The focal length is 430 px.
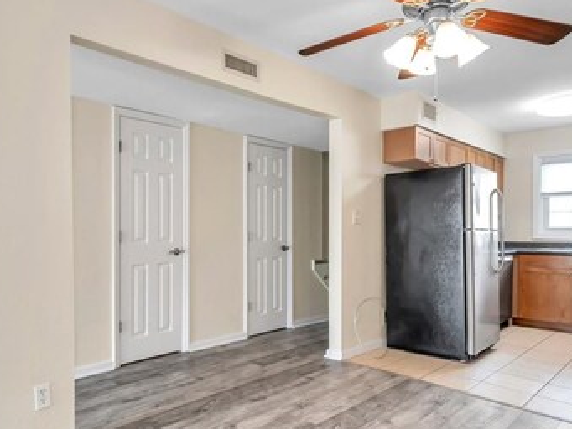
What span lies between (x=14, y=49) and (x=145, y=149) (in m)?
2.02

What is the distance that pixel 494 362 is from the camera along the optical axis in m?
3.79

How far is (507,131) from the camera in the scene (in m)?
5.96

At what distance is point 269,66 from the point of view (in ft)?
10.2

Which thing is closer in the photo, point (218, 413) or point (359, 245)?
point (218, 413)

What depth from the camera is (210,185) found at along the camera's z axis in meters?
4.42

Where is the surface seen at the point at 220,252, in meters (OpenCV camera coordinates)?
(-0.71, 0.41, 4.50)

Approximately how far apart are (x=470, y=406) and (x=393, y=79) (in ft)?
8.40

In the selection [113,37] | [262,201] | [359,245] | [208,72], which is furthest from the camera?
[262,201]

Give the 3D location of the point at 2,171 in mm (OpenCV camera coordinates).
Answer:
(-1268, -189, 1820)

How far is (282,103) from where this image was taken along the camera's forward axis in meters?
3.27

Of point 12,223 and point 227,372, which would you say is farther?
point 227,372

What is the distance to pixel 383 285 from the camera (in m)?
4.35

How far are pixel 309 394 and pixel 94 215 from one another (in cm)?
223

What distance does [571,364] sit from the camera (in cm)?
380

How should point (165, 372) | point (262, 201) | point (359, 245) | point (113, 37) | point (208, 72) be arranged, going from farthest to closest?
point (262, 201) > point (359, 245) > point (165, 372) > point (208, 72) > point (113, 37)

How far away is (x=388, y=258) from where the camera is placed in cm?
433

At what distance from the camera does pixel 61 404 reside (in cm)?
196

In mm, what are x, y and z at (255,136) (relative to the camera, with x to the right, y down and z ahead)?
(-368, -860, 4888)

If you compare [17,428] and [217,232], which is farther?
[217,232]

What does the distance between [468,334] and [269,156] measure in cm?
276

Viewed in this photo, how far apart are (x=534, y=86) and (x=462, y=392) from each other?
107 inches

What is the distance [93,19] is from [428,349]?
3.62 meters
